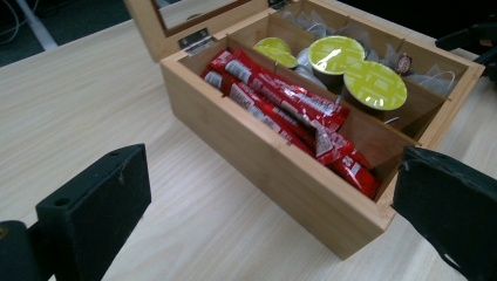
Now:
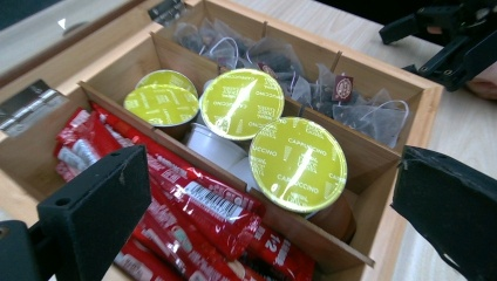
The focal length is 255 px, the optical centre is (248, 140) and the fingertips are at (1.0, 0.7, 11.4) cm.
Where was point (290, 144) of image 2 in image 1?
[370, 74]
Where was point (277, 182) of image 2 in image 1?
[361, 90]
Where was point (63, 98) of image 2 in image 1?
[215, 42]
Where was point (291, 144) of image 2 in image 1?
[370, 74]
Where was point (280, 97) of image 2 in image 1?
[362, 53]
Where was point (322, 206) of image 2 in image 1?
[389, 109]
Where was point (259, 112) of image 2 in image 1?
[347, 60]
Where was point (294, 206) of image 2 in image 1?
[372, 104]
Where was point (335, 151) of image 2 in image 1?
[400, 83]
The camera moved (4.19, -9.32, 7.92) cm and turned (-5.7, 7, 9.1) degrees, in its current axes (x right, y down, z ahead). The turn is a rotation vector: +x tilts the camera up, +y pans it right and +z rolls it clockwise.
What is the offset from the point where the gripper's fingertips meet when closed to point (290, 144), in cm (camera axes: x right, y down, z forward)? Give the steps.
In image 1: (370, 74)
Lens distortion: small
With the camera's turn undone = (370, 74) rotated by (5.7, -7, -9.1) degrees = (324, 34)
Shift in y = 34 − 144 = -110 px
Pixels from centre = 34 − 140 = -106 px
Depth = (focal length × move down − pixels from centre × move ahead) ÷ shift = (255 × (-9.32) − (-106) × 7.92) ÷ (-110) = (-2376.6 − (-839.52)) ÷ (-110) = -1537.08 ÷ (-110) = 14.0 cm
Right of the camera = (x − centre x) × depth ÷ focal length = (290 − 248) × 14.0 ÷ 255 = 2.3 cm
Down from the camera = (y − centre y) × depth ÷ focal length = (144 − 140) × 14.0 ÷ 255 = 0.2 cm
From the fingertips = (right, down, depth) − fingertips = (2.3, 0.2, 14.0) − (1.0, 0.7, 11.4) = (1.3, -0.5, 2.6) cm
Is that point where the fingertips would close? no
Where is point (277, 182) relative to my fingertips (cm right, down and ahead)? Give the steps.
In image 1: (361, 90)
Lens distortion: small
With the camera's turn undone = (361, 90) rotated by (5.7, -7, -9.1) degrees = (317, 51)
Shift in y = 51 − 182 = -131 px
Pixels from centre = 51 − 140 = -89 px
Depth = (focal length × move down − pixels from centre × move ahead) ÷ shift = (255 × (-9.32) − (-89) × 7.92) ÷ (-131) = (-2376.6 − (-704.88)) ÷ (-131) = -1671.72 ÷ (-131) = 12.8 cm
Right of the camera = (x − centre x) × depth ÷ focal length = (277 − 248) × 12.8 ÷ 255 = 1.5 cm
Down from the camera = (y − centre y) × depth ÷ focal length = (182 − 140) × 12.8 ÷ 255 = 2.1 cm
From the fingertips = (right, down, depth) − fingertips = (1.5, 2.1, 12.8) − (1.0, 0.7, 11.4) = (0.5, 1.4, 1.4) cm
Is that point where the fingertips would close? maybe
